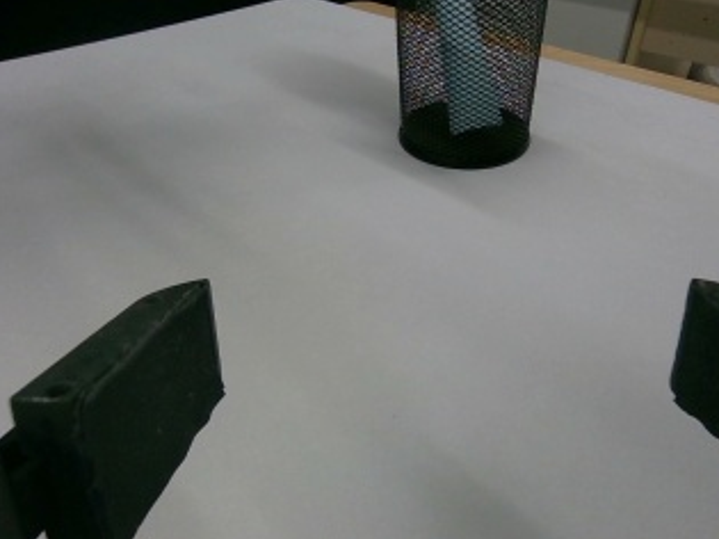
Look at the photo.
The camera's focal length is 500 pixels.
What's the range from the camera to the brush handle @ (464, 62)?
Maybe 9.8 in.
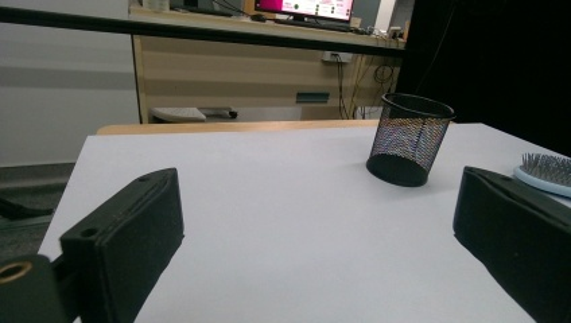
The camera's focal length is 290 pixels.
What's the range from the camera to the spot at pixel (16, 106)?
Maybe 45.3 in.
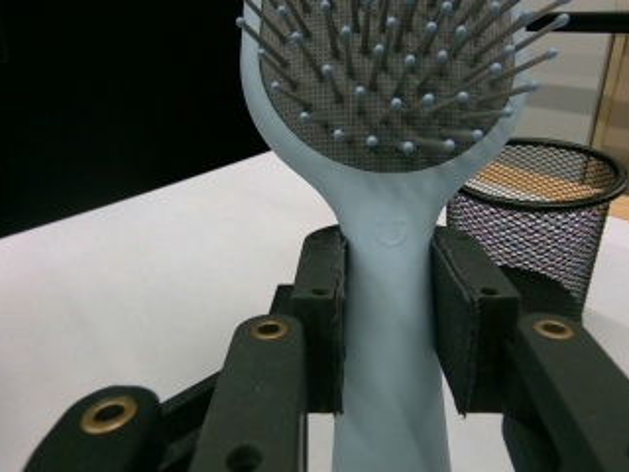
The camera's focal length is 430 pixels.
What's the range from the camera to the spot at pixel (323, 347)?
Maybe 2.7 in.
